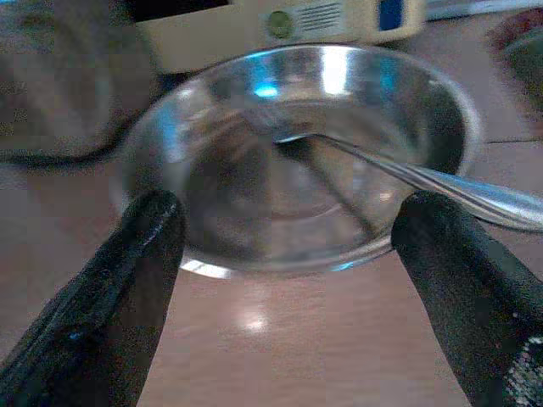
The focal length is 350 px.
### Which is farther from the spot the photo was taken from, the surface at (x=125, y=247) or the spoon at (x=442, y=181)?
the spoon at (x=442, y=181)

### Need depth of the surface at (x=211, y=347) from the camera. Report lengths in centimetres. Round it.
13 centimetres

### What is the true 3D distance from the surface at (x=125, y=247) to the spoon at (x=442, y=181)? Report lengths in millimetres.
112 millimetres

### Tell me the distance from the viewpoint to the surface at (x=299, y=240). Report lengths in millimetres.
156 millimetres

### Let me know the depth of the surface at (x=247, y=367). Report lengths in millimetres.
123 millimetres

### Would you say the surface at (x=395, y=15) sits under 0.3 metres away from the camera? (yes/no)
yes

